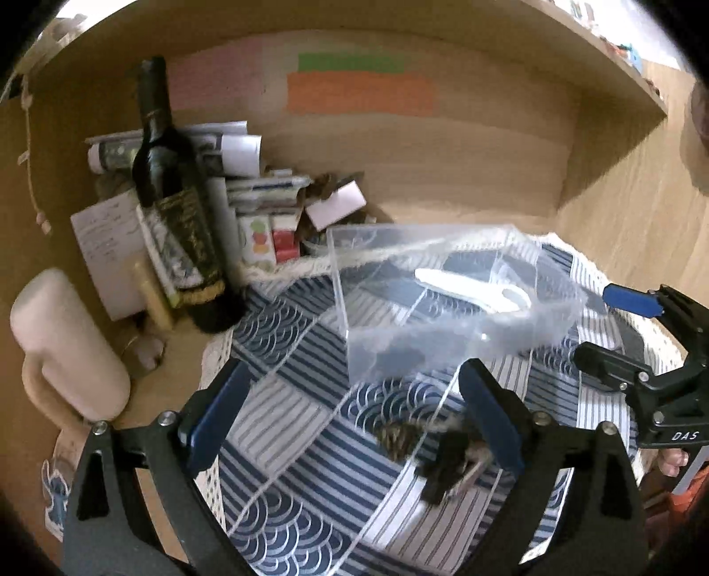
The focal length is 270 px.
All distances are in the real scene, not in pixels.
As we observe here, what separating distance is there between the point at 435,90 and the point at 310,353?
384 mm

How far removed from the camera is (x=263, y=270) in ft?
1.013

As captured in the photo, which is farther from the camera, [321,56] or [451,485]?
[321,56]

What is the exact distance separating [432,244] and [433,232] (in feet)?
0.134

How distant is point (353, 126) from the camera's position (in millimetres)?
332

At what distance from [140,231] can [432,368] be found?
33.7 centimetres

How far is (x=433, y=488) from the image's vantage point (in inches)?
5.59

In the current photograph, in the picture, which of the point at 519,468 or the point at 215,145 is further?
the point at 215,145

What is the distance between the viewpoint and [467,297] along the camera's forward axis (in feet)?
0.977

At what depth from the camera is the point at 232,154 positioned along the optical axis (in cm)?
22.7

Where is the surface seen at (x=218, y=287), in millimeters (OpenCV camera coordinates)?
(-137, 0, 251)

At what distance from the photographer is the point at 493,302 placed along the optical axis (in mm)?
269

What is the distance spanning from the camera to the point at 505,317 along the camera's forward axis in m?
0.198

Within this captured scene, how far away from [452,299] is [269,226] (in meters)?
0.231

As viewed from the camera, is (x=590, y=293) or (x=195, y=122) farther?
(x=590, y=293)

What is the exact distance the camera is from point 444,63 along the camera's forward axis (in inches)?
10.92

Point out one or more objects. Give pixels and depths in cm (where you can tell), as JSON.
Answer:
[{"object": "clear plastic box", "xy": [355, 310]}, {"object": "blue patterned cloth", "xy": [284, 399], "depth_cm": 21.4}, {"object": "cream mug", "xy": [67, 350]}, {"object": "dark wine bottle", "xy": [177, 208], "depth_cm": 18.5}]

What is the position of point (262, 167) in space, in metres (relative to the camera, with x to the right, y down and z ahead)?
(-0.117, -0.151, 0.307)
